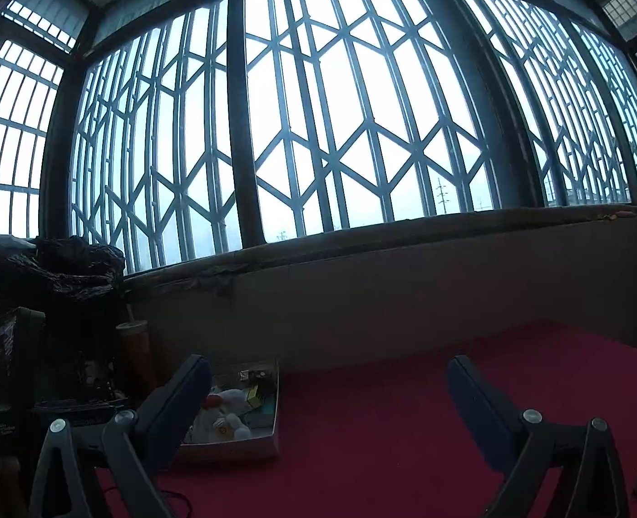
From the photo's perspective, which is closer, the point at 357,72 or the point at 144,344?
the point at 144,344

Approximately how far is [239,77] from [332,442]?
996 mm

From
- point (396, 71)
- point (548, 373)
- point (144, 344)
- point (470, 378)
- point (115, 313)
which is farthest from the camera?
point (396, 71)

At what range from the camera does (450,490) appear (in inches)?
7.79

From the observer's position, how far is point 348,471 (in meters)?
0.28

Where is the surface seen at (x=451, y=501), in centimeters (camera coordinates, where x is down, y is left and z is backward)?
(24.9, -13.7, -18.2)

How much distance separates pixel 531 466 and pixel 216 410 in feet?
1.34

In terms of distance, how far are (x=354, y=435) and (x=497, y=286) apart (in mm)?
514

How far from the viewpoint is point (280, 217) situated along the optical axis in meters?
0.85

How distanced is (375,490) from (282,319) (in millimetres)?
443

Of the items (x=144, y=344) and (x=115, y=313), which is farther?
(x=115, y=313)

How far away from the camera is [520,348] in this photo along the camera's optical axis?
1.537 ft

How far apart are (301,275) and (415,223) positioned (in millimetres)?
304

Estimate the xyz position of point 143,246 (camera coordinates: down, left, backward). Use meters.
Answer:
(-0.057, 0.649, -0.891)

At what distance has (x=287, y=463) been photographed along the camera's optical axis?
1.004 ft

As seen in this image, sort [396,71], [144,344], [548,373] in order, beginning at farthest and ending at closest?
[396,71]
[144,344]
[548,373]

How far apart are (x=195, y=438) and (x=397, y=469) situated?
301 mm

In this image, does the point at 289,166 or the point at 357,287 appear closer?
the point at 357,287

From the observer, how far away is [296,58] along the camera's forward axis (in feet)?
2.69

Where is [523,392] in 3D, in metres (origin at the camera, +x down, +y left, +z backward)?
(0.211, -0.331, -0.323)

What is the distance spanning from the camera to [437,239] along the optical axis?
656 mm

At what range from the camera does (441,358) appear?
1.794 ft

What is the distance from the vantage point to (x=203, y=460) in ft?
1.01
